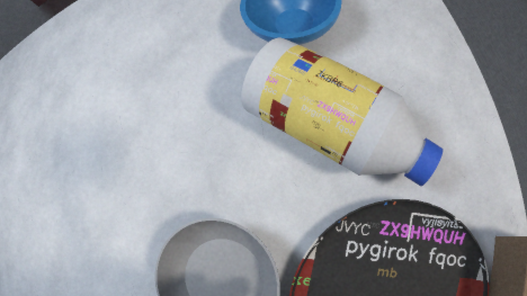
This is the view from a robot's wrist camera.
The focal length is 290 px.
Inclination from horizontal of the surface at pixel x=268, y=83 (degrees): 29
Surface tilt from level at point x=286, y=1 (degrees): 39
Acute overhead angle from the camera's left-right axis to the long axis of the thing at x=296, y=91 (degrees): 34
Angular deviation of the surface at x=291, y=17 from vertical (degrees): 90
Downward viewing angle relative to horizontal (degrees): 70
